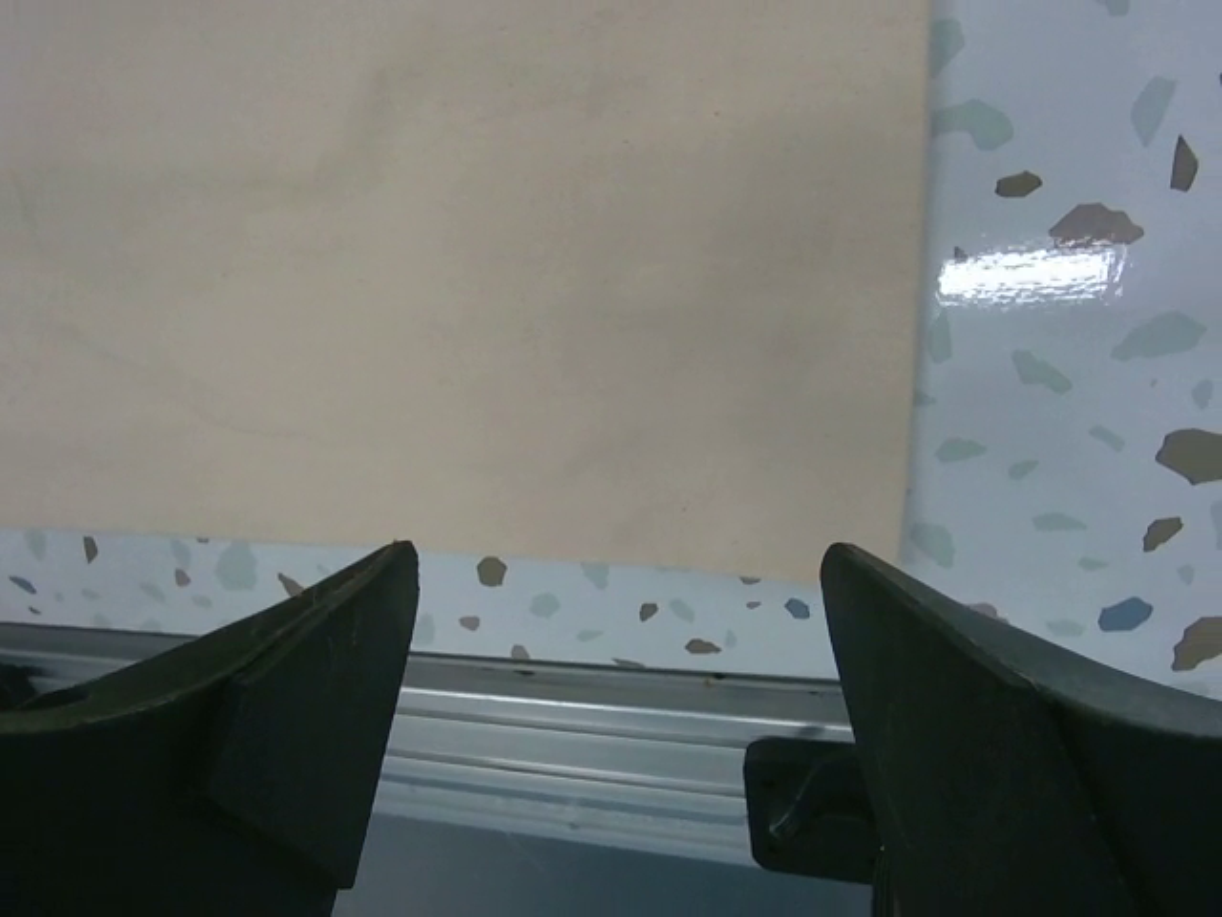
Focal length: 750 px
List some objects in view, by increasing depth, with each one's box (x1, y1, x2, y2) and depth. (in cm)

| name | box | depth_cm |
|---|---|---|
| beige mat | [0, 0, 928, 579] | 22.8 |
| silver metal rail | [0, 625, 852, 864] | 32.3 |

